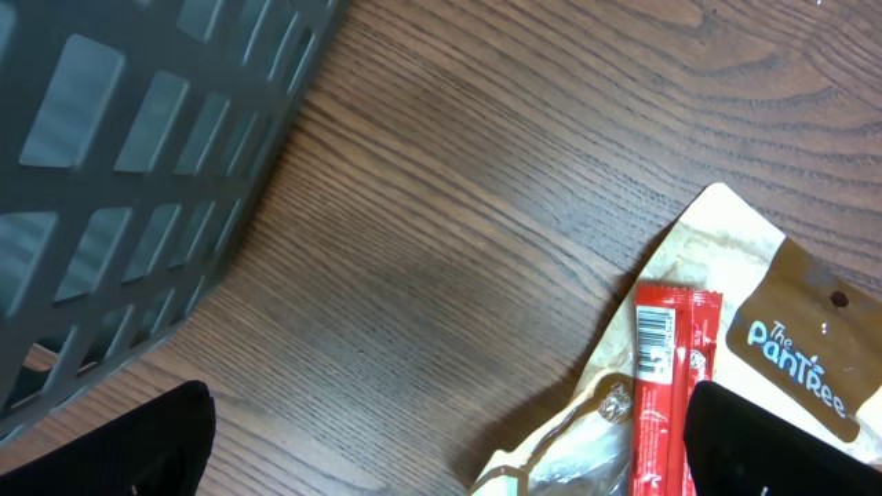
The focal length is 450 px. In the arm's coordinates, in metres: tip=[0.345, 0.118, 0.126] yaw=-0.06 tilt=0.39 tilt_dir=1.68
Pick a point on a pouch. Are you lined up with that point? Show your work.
Pouch: pixel (786, 317)
Where the gripper would land: (459, 298)
Offset right in the picture ≈ 0.148 m
Offset up in the picture ≈ -0.001 m
Picture right, in the arm's axes = (cos(yaw), sin(yaw)) = (cos(-0.06), sin(-0.06)) = (0.998, -0.060)
Picture up, in the arm's axes = (-sin(yaw), cos(yaw)) = (0.060, 0.998)
Move = offset right × picture right + offset up × picture up = 0.148 × (0.998, -0.060) + (-0.001) × (0.060, 0.998) = (0.148, -0.010) m
Goal = tip + move = (0.345, 0.118) + (0.148, -0.010) = (0.493, 0.108) m
Distance to move = √(0.148² + (-0.010)²) = 0.148 m
Lined up (within 0.02 m)? 0.148 ≥ 0.02, so no
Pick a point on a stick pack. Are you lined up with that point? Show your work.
Stick pack: pixel (671, 379)
Where the gripper would land: (459, 298)
Offset right in the picture ≈ 0.094 m
Offset up in the picture ≈ -0.027 m
Picture right, in the arm's axes = (cos(yaw), sin(yaw)) = (cos(-0.06), sin(-0.06)) = (0.998, -0.060)
Picture up, in the arm's axes = (-sin(yaw), cos(yaw)) = (0.060, 0.998)
Move = offset right × picture right + offset up × picture up = 0.094 × (0.998, -0.060) + (-0.027) × (0.060, 0.998) = (0.092, -0.033) m
Goal = tip + move = (0.345, 0.118) + (0.092, -0.033) = (0.437, 0.085) m
Distance to move = √(0.092² + (-0.033)²) = 0.098 m
Lined up (within 0.02 m)? 0.098 ≥ 0.02, so no
